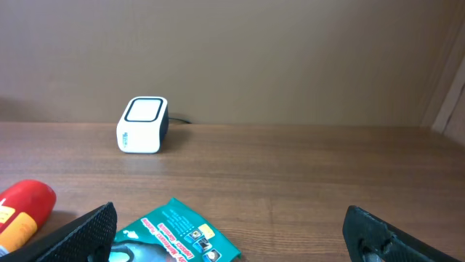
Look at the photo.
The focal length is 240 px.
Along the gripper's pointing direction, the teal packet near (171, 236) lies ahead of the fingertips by 0.13 meters.
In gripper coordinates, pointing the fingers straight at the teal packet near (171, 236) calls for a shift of 0.07 meters left and 0.16 meters down.
